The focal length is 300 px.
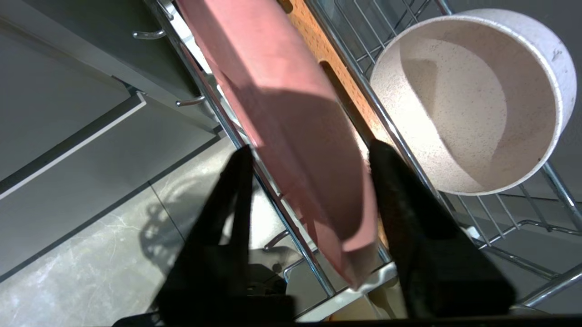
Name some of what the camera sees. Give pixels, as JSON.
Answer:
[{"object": "pull-out dish rack", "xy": [397, 138]}, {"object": "speckled bowl", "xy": [469, 105]}, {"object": "pale-pink plate", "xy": [291, 117]}, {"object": "slotted wooden strip", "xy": [317, 50]}]

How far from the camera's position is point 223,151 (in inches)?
36.86

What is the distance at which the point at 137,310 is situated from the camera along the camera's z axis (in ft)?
3.153

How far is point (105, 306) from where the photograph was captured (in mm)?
976
